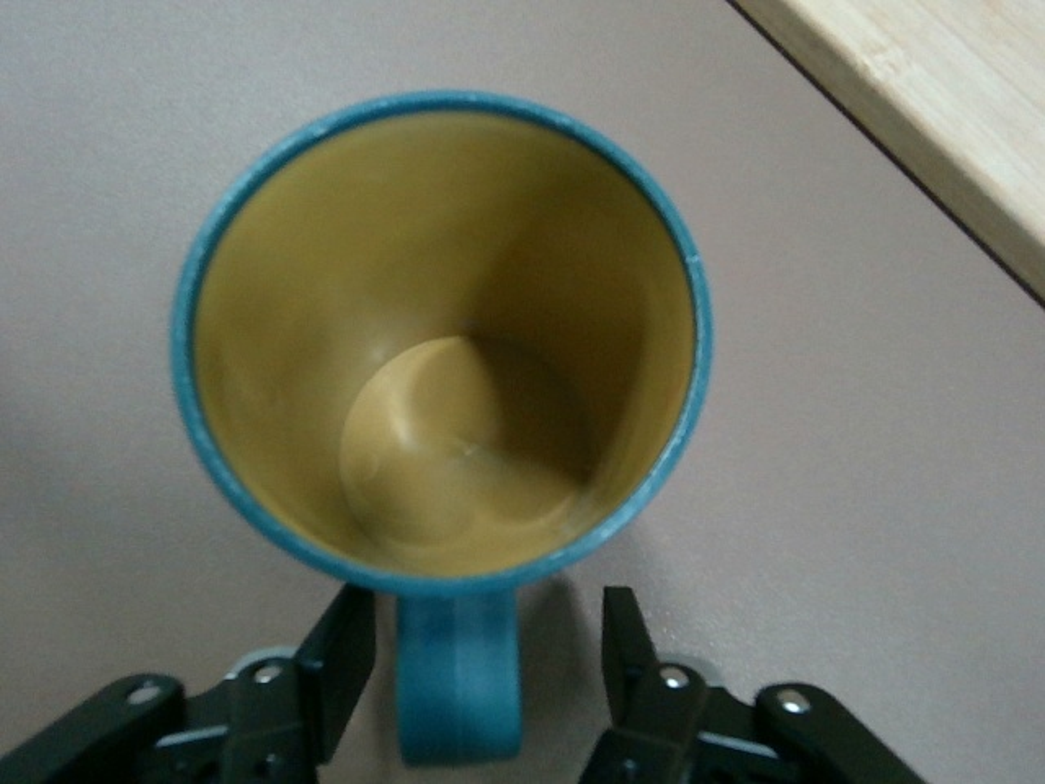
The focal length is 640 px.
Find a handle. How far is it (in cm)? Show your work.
Location: (459, 703)
Opposite edges: (398, 681), (518, 676)
Span in pixels = sqrt((518 - 398)^2 + (681 - 676)^2) = 120 px
Actual span: about 1.8 cm
Distance from the camera = focal length * actual span / span in pixels = 640 * 1.8 / 120 = 9.6 cm
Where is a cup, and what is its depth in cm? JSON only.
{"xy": [441, 334], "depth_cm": 19.0}
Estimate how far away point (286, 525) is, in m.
0.087
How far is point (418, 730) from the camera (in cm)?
9.4
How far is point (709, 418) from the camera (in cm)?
19.5
